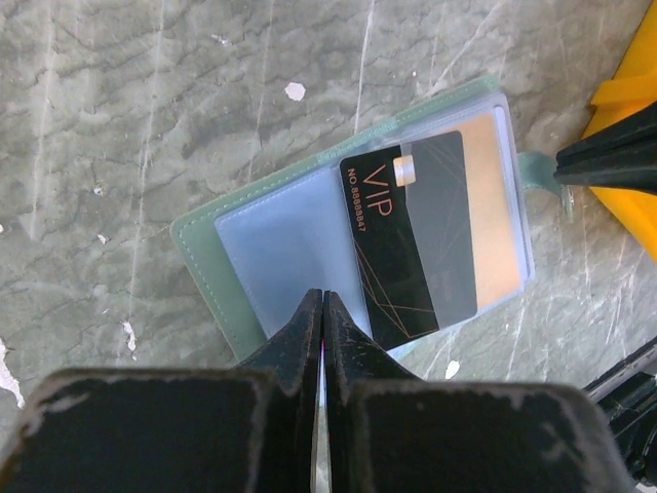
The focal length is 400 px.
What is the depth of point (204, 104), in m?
0.135
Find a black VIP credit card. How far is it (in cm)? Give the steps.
Location: (397, 297)
Edges: (356, 255), (414, 242)
Size in the image = sqrt((414 - 356)^2 + (255 - 242)^2) = 59 px
Physical size ≈ 2.5 cm
Distance = focal length * physical size / size in the image = 400 * 2.5 / 59 = 16.9 cm
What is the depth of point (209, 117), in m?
0.137
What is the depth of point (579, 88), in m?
0.217
